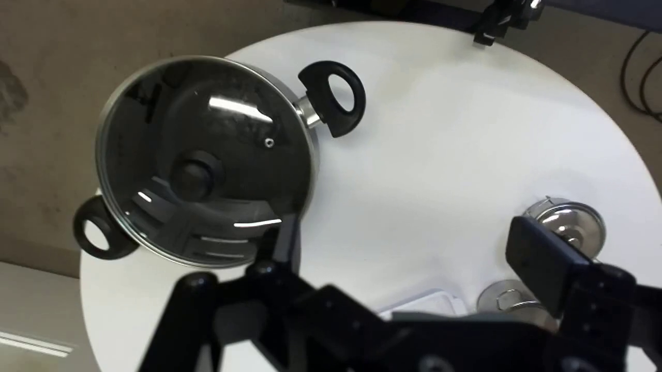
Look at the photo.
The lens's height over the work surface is 522 mm.
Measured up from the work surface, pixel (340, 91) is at 29 mm.
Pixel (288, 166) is 71 mm above the work surface.
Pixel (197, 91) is 56 mm above the work surface.
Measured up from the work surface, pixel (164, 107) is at 58 mm.
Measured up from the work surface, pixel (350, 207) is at 0 mm.
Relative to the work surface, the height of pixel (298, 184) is 78 mm.
